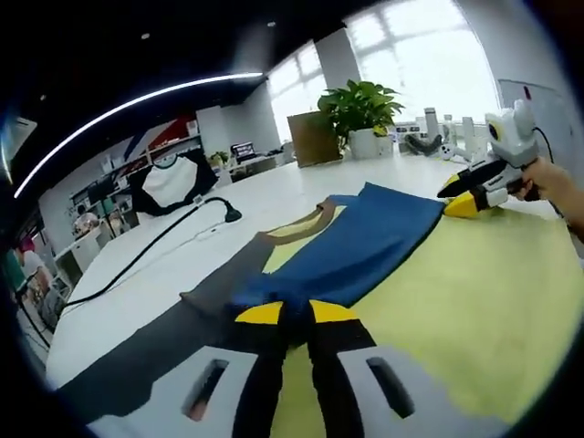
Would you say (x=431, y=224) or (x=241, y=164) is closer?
(x=431, y=224)

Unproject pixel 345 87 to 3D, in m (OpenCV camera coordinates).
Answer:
(0.668, -1.850, 2.236)

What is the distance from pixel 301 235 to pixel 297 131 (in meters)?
0.702

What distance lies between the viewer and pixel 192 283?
201mm

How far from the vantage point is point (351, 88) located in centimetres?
69.9

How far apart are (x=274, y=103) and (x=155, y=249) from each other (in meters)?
4.258

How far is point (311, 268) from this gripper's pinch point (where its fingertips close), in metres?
0.055

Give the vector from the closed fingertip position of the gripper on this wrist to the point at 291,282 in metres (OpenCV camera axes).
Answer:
(-0.004, 0.007, 0.036)

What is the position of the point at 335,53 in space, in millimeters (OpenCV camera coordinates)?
(539, -2401, 2025)

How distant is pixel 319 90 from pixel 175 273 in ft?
10.889

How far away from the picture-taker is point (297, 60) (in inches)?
105.07

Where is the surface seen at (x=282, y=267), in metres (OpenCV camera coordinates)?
(-0.017, 0.053, 0.194)

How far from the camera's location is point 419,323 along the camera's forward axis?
0.096 m

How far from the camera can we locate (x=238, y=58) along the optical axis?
255.9 cm

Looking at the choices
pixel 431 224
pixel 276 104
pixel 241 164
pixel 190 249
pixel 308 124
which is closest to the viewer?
pixel 431 224

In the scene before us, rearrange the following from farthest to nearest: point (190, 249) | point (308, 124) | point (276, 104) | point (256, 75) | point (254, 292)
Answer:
point (276, 104) > point (256, 75) > point (308, 124) > point (190, 249) > point (254, 292)

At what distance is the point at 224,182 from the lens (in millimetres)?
2640

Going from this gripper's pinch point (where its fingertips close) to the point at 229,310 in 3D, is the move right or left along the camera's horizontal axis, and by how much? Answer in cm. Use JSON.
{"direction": "left", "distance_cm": 5.9}

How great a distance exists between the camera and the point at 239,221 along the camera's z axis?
0.369 meters

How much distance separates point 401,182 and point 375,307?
0.337 m

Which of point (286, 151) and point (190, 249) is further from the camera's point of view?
point (286, 151)

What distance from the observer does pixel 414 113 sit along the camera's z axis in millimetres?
1733

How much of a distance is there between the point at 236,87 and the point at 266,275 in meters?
5.321

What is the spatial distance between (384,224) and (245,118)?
5634 mm

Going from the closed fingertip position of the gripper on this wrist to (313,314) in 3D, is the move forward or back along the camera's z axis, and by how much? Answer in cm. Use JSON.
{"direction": "back", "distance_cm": 3.3}

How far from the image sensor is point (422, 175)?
397 millimetres
